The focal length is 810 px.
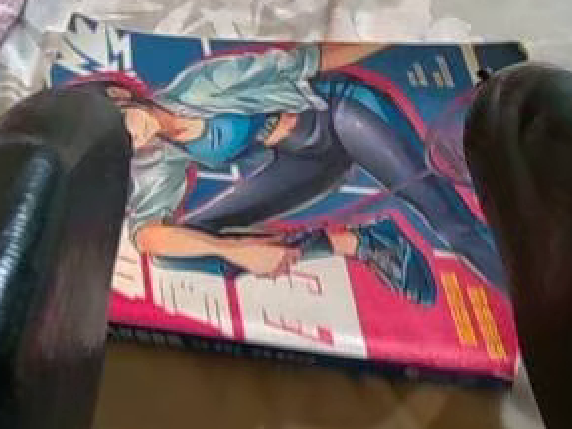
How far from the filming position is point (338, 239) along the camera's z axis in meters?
0.311

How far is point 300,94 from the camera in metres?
0.355

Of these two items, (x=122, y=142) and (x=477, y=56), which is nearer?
(x=122, y=142)

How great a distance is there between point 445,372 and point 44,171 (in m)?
0.233

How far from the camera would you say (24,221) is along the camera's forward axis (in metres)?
0.063

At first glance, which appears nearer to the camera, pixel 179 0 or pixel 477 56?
pixel 477 56

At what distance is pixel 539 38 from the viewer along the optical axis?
1.265ft

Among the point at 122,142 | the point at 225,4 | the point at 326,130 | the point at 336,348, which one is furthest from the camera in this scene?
the point at 225,4

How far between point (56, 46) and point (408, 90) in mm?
180

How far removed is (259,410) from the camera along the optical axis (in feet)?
0.973

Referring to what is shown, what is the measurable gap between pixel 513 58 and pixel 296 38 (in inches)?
4.31

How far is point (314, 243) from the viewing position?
1.020ft

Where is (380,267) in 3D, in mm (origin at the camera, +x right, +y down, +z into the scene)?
(36, 20, 302)

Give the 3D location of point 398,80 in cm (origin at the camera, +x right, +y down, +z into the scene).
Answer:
(4.9, -5.9, 35.0)

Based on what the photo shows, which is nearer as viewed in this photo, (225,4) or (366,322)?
(366,322)

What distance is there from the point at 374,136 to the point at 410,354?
10.0cm

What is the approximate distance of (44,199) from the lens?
0.066 m

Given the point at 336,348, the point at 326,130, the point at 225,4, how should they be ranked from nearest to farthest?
the point at 336,348 → the point at 326,130 → the point at 225,4

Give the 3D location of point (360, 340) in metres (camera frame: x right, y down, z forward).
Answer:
(0.027, 0.046, 0.286)

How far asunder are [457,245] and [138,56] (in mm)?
177

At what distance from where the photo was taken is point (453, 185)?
12.54 inches

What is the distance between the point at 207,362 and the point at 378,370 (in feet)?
0.214

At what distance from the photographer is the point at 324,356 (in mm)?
286
